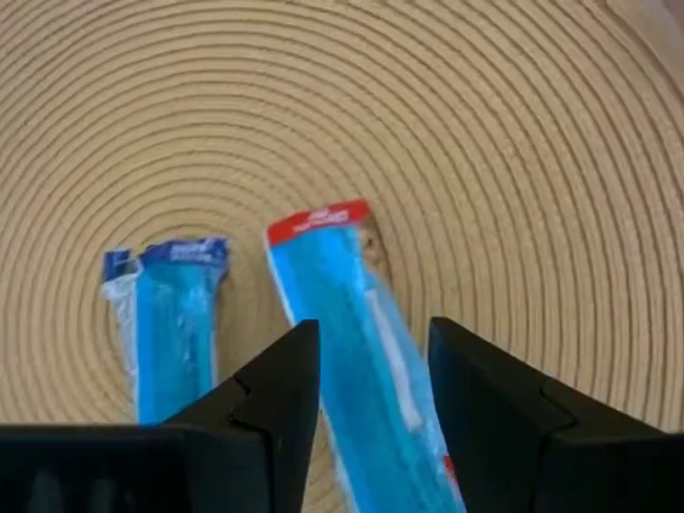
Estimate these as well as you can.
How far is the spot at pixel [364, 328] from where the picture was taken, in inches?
5.5 inches.

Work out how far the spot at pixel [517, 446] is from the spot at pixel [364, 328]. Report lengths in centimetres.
7.6 centimetres.

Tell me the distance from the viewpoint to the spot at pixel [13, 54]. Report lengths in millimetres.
194 millimetres.

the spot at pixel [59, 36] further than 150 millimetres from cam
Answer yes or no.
Yes.

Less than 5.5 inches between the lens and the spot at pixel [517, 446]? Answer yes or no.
Yes.

